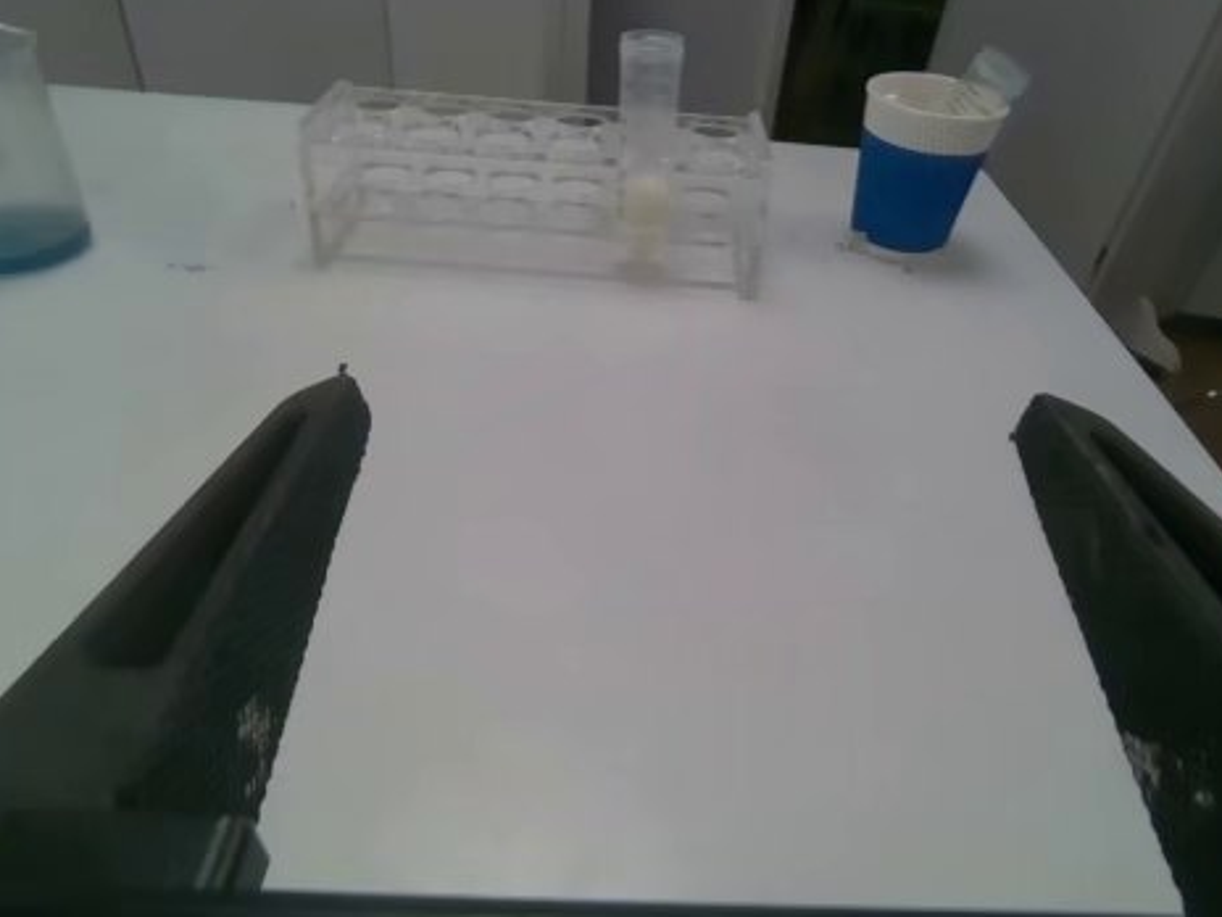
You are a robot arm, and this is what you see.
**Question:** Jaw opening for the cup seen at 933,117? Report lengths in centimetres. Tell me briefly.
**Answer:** Width-wise, the cup seen at 933,117 comes in at 6.3 cm.

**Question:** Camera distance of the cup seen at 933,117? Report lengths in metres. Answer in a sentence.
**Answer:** From the viewpoint of this photo, the cup seen at 933,117 is 0.446 m away.

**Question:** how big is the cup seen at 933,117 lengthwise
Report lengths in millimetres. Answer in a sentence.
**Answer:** The longest side of the cup seen at 933,117 is approximately 99 mm.

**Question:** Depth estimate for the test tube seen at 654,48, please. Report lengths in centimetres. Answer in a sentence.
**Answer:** The depth of the test tube seen at 654,48 is 40.5 cm.

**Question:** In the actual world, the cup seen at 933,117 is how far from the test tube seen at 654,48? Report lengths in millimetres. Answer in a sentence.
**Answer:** The segment joining the cup seen at 933,117 and the test tube seen at 654,48 has a length of 155 mm.

